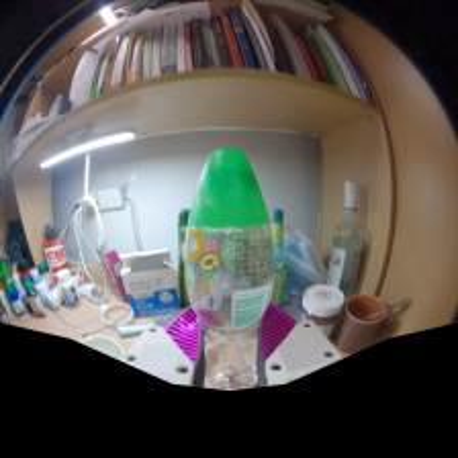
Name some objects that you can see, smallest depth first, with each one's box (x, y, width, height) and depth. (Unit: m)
jar with white lid: [303, 284, 43, 53]; 0.256 m
clear glass bottle: [327, 182, 39, 117]; 0.300 m
blue and white box: [119, 249, 61, 68]; 0.357 m
green bottle: [272, 209, 14, 98]; 0.358 m
green bottle: [178, 209, 12, 100]; 0.382 m

